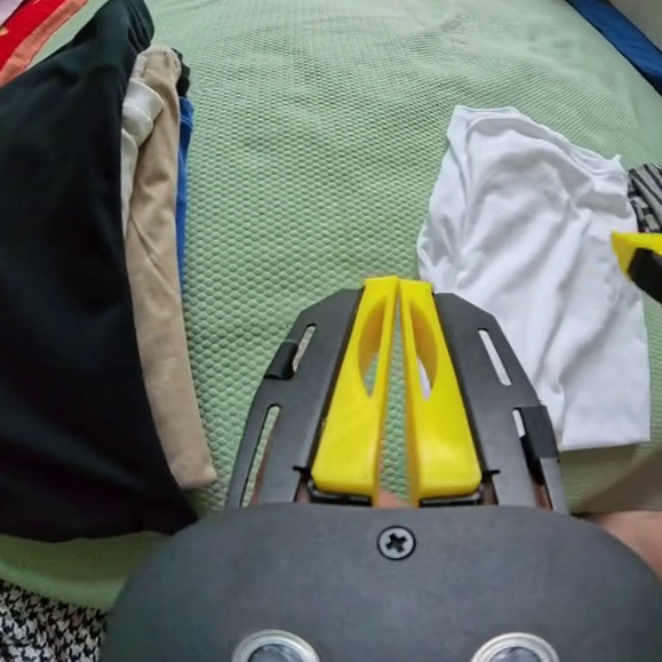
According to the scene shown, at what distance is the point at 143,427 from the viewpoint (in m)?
0.187

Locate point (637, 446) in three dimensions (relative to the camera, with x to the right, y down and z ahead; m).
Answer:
(0.365, 0.159, 0.261)

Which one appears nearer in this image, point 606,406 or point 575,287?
point 606,406

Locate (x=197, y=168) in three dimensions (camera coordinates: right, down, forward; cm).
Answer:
(-14.1, -15.6, 28.7)

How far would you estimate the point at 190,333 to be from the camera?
0.263m

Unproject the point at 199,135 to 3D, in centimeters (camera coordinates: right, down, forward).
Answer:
(-15.2, -20.2, 29.6)

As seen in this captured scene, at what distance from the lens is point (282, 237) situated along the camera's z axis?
28.3cm

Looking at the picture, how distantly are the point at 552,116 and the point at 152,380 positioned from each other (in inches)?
24.92

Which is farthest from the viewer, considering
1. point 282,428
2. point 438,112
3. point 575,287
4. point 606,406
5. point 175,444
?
point 438,112

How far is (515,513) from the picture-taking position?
0.048 m

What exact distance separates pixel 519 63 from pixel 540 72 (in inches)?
1.95

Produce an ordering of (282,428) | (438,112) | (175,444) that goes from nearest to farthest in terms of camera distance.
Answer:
(282,428)
(175,444)
(438,112)

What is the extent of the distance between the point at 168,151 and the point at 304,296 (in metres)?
0.166

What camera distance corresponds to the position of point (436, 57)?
0.371 m

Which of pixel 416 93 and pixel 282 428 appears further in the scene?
pixel 416 93

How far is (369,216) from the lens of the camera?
0.973 feet

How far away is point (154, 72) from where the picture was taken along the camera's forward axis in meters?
0.193

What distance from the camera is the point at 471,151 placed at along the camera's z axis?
309 millimetres

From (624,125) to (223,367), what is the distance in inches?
33.42

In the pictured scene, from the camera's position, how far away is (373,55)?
14.18 inches

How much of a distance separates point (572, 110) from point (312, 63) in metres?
0.467

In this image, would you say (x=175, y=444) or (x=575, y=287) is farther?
(x=575, y=287)

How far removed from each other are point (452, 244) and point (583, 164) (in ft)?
0.908
